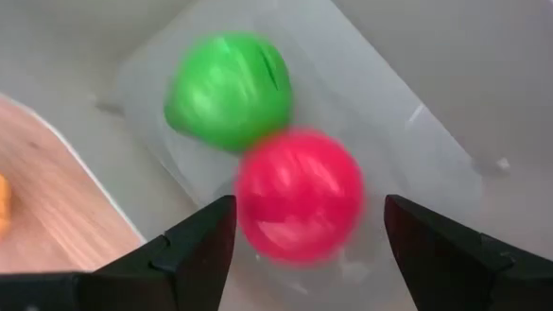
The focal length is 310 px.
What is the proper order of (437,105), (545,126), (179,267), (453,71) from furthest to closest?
1. (437,105)
2. (453,71)
3. (545,126)
4. (179,267)

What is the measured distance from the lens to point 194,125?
122 mm

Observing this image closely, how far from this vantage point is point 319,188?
112 millimetres

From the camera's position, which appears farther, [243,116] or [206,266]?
[243,116]

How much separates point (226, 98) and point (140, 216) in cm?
5.3

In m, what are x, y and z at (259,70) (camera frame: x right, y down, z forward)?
(-0.007, -0.033, 0.119)

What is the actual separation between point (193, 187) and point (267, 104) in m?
0.067

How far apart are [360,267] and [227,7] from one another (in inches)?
6.08

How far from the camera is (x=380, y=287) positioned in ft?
0.500

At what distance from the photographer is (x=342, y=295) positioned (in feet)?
0.503

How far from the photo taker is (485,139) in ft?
0.455

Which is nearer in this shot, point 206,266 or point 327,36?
point 206,266

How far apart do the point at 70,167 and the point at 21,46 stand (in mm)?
74

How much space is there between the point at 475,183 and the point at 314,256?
9.9 centimetres

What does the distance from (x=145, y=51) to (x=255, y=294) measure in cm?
13.8

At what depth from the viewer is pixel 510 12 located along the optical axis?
0.300 feet

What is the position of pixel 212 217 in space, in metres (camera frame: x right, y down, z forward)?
(-0.018, 0.017, 0.086)

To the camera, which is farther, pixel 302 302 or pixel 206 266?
pixel 302 302

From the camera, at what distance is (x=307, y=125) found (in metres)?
0.160

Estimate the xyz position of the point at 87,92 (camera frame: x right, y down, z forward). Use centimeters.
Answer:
(-8.7, -2.9, 14.3)

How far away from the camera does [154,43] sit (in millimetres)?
162

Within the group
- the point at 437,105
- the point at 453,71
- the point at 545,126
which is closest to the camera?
the point at 545,126

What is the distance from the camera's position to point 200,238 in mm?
73
